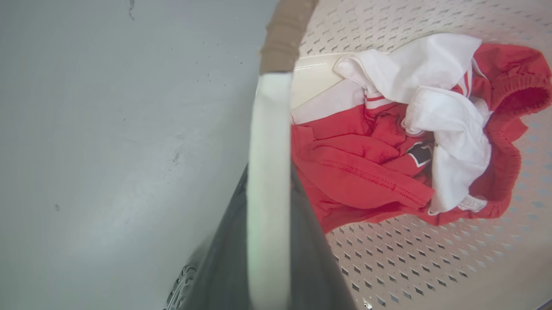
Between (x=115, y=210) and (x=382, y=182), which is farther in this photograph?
(x=115, y=210)

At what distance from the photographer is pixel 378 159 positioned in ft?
0.733

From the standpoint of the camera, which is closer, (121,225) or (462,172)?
(462,172)

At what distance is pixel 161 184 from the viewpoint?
1.023 ft

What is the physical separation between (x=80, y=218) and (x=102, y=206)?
39mm

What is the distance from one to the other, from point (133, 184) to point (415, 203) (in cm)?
36.2

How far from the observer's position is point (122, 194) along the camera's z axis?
30.5cm

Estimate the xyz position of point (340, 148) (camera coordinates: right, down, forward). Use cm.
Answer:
(6.9, 0.0, 22.3)

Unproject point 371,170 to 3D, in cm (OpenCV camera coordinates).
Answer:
(9.5, 2.2, 20.7)

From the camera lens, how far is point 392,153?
223 mm

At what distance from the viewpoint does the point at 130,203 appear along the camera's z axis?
308mm

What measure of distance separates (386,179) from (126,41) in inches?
14.89

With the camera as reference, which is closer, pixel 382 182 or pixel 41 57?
pixel 382 182

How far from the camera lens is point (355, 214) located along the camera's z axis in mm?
219

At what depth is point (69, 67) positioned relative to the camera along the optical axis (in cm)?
28.6

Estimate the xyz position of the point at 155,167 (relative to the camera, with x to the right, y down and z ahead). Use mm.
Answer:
(-176, 28, 309)

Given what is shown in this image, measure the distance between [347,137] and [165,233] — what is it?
11.67 inches

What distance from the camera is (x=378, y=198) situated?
20.9cm

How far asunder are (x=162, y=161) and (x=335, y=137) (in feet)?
0.810

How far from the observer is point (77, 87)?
290 mm

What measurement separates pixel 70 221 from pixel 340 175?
1.284ft
